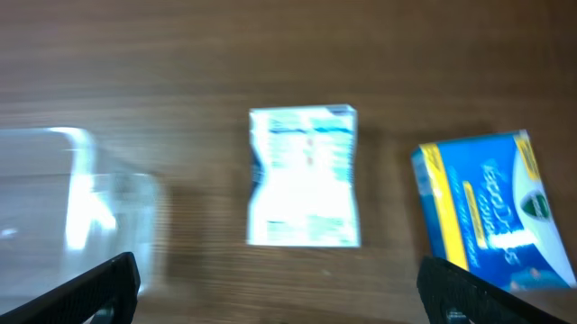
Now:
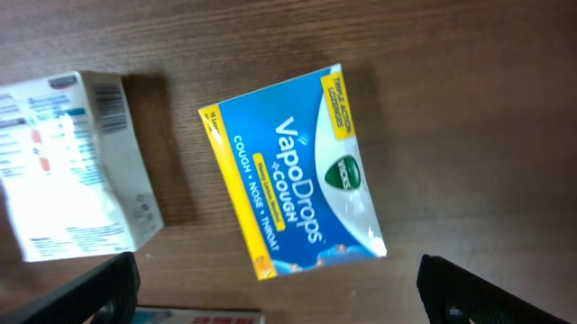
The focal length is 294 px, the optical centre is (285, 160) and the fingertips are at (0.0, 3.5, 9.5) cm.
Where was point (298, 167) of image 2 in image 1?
[498, 195]
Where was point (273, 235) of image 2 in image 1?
[473, 249]
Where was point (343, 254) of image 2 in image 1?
[534, 278]
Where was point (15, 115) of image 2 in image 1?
[296, 126]
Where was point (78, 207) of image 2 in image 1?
[327, 198]
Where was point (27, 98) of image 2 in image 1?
[308, 117]
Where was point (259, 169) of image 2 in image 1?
[467, 193]
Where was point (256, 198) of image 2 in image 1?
[462, 215]
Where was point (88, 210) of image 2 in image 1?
[336, 201]
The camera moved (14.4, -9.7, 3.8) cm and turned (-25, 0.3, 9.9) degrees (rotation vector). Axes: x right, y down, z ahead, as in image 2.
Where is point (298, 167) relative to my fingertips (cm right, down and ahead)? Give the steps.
In image 1: (498, 195)
Lens distortion: small
Without the rotation = (498, 195) rotated by (25, -0.3, -9.9) degrees = (503, 23)
Shift in x = 503 - 298 = 205 px
Pixels from centre = 503 - 285 = 218 px
Depth = (focal length * move right - pixels from centre * move ahead) / shift = (294 * 14.4 - 218 * 3.8) / 205 = (4233.6 - 828.4) / 205 = 3405.2 / 205 = 16.6 cm
Right of the camera = (x - centre x) * depth / focal length = (298 - 285) * 16.6 / 294 = 0.7 cm
Down from the camera = (y - centre y) * depth / focal length = (167 - 160) * 16.6 / 294 = 0.4 cm
From the fingertips = (right, down, depth) - fingertips = (0.7, 0.4, 16.6) - (0.0, 3.5, 9.5) = (0.7, -3.1, 7.1) cm
Would the fingertips close on that exact spot? no
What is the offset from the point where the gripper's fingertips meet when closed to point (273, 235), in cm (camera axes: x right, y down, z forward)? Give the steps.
In image 1: (473, 249)
Lens distortion: small
Without the rotation = (473, 249) rotated by (25, -0.3, -9.9) degrees = (470, 85)
Shift in x = 470 - 273 = 197 px
Pixels from centre = 470 - 285 = 185 px
Depth = (focal length * move right - pixels from centre * move ahead) / shift = (294 * 14.4 - 185 * 3.8) / 197 = (4233.6 - 703) / 197 = 3530.6 / 197 = 17.9 cm
Right of the camera = (x - centre x) * depth / focal length = (273 - 285) * 17.9 / 294 = -0.7 cm
Down from the camera = (y - centre y) * depth / focal length = (235 - 160) * 17.9 / 294 = 4.6 cm
From the fingertips = (right, down, depth) - fingertips = (-0.7, 4.6, 17.9) - (0.0, 3.5, 9.5) = (-0.7, 1.1, 8.4) cm
Would the fingertips close on that exact spot? no
